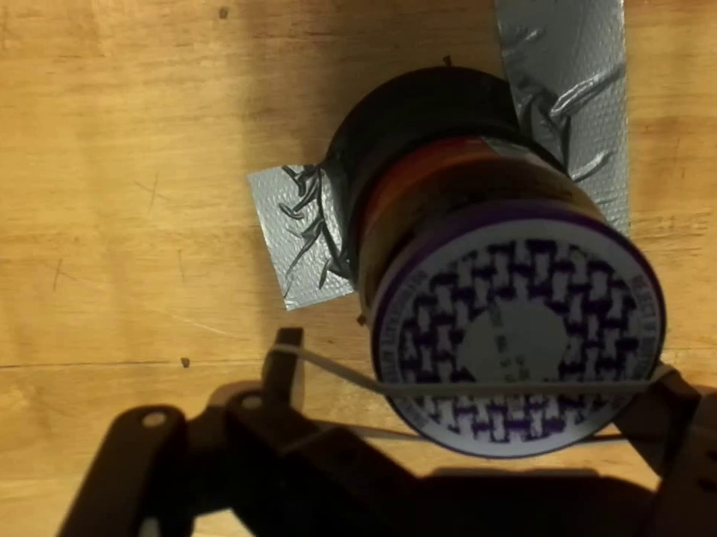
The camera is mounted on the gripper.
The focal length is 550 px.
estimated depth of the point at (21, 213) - 25 centimeters
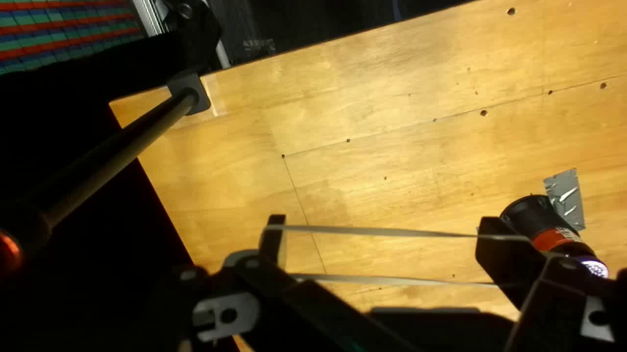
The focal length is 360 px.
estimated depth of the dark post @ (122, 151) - 33 centimeters
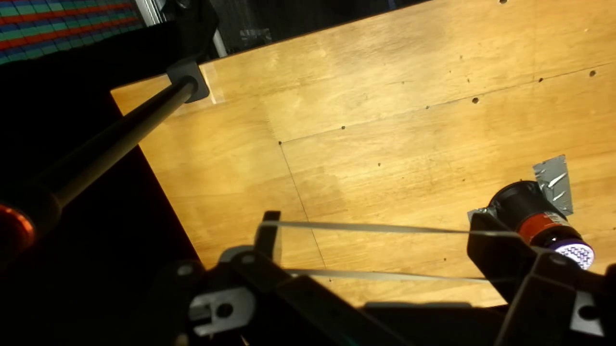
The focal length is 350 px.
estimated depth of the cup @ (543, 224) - 51 centimeters
